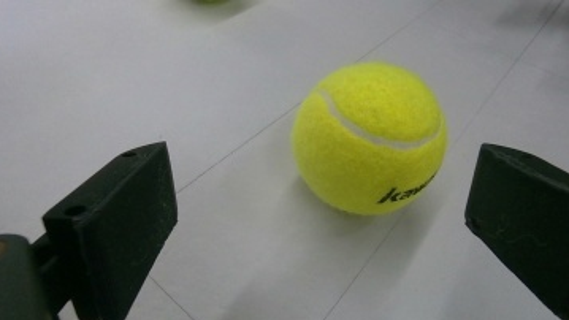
1. For a two-finger grasp, how wide is the tennis ball? A rough figure will do. Write numbers in words.
six centimetres
